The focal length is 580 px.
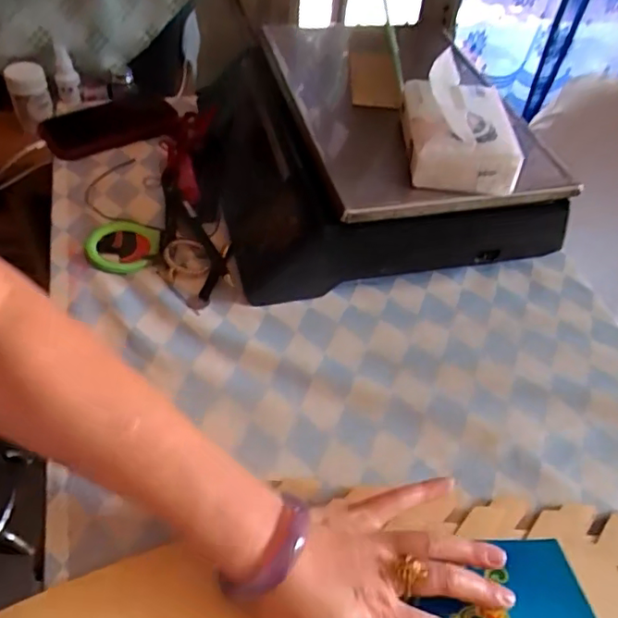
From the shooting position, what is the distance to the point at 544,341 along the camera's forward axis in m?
0.541

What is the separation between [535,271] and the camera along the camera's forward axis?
60.3cm

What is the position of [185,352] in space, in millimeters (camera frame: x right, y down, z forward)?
(-107, 38, 503)

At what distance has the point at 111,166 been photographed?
2.260 ft

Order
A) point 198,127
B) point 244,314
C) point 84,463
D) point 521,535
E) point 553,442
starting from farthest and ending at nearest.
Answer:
point 198,127
point 244,314
point 553,442
point 521,535
point 84,463

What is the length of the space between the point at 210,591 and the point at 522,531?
223 millimetres

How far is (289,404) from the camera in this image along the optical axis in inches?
18.77

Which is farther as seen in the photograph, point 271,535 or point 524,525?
point 524,525

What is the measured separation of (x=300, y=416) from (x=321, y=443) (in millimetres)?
28

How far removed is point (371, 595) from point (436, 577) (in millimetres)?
42

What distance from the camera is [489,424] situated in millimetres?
478

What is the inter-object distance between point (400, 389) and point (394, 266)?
0.419 ft

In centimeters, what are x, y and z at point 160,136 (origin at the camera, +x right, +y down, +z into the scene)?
(-18.3, -21.2, 71.5)

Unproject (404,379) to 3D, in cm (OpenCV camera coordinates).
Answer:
(8.2, 6.1, 49.8)

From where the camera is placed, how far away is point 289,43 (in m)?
0.742

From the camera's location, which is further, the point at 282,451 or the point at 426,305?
the point at 426,305

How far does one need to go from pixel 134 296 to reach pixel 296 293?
5.91 inches

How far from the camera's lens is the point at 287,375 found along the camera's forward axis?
1.623 feet

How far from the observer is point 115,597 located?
355 mm

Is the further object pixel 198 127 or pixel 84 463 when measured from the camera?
pixel 198 127

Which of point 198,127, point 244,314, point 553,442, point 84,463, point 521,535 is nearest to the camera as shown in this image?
point 84,463

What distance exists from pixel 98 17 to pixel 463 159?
28.73 inches

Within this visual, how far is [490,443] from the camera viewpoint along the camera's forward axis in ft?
1.536
